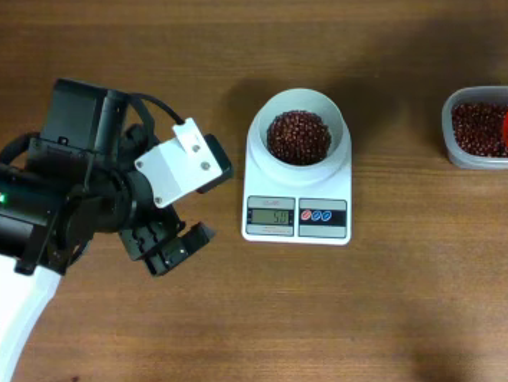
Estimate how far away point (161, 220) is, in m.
0.60
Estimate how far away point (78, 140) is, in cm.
49.9
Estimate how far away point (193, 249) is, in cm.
61.3
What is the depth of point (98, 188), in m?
0.54
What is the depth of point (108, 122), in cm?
52.3
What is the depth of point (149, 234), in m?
0.60
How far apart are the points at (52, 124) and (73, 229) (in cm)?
9.0
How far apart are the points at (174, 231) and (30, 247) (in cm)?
17.6
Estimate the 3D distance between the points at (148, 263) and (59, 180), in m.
0.19
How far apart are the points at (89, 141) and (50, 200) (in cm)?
7.6
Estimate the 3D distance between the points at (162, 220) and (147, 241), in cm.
2.7
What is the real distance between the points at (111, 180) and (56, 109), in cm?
8.5
